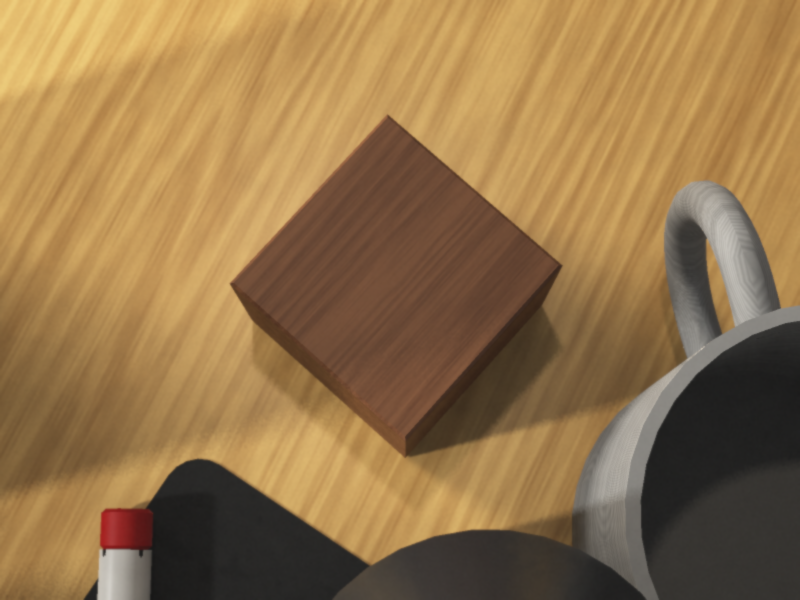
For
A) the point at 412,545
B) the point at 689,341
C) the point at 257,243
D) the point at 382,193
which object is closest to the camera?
the point at 412,545

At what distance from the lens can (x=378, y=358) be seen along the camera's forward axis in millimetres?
337

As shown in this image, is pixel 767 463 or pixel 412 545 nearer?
pixel 412 545

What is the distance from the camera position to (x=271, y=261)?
34.1cm

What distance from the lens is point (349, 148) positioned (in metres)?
0.401

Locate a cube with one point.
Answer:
(396,284)

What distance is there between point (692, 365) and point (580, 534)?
8.3cm

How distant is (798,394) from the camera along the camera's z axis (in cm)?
38.5

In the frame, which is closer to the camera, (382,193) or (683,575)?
(382,193)

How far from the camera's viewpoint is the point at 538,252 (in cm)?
34.1

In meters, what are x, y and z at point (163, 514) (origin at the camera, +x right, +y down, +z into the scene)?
(-0.060, 0.054, 0.384)

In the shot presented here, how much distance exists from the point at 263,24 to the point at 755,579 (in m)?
0.193

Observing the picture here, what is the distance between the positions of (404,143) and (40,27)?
4.77 inches

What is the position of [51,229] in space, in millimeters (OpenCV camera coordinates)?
(-91, -18, 397)

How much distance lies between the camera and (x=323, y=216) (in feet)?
1.125

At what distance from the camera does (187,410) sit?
0.389 metres

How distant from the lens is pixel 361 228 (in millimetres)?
342
